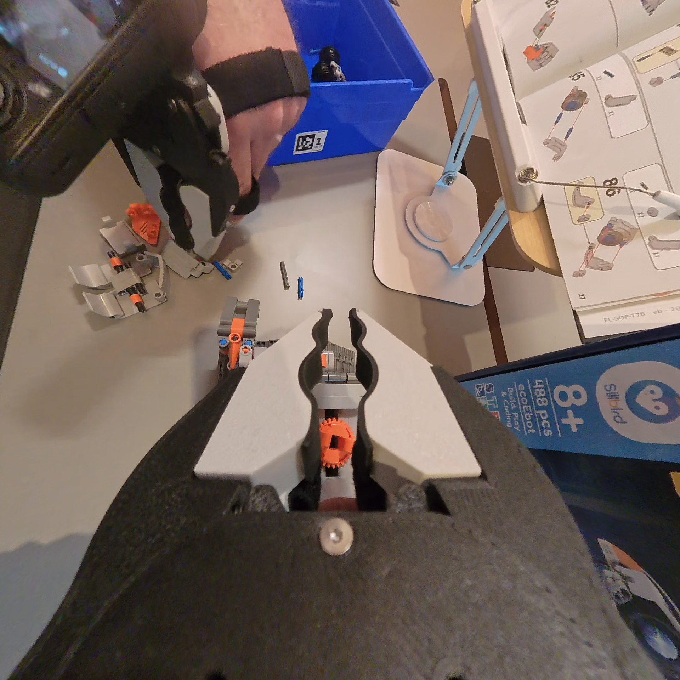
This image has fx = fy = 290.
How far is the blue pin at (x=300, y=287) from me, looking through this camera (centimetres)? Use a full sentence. Measured from the camera, the blue pin at (x=300, y=287) is 31.6 centimetres away.
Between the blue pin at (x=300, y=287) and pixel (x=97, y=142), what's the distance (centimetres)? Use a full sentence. The blue pin at (x=300, y=287) and pixel (x=97, y=142) sit about 20.4 centimetres from each other.
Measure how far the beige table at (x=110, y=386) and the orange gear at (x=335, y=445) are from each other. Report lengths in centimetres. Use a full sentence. The beige table at (x=110, y=386) and the orange gear at (x=335, y=445) sit about 20.6 centimetres from each other.
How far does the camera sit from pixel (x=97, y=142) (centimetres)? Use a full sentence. From the viewpoint of this photo, pixel (x=97, y=142) is 12.4 centimetres away.
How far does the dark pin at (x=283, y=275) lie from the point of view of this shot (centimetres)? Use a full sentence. The depth of the dark pin at (x=283, y=275) is 31.5 centimetres.
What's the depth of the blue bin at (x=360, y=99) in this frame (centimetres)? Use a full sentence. Relative to the camera, the blue bin at (x=360, y=99) sits at a depth of 30.9 centimetres.
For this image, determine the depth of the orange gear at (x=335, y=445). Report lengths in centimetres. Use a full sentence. The distance between the camera and the orange gear at (x=335, y=445) comes out to 18.3 centimetres.
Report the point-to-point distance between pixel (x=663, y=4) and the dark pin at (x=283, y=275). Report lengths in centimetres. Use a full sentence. A straight line from pixel (x=663, y=4) to the dark pin at (x=283, y=275) would be 34.0 centimetres long.
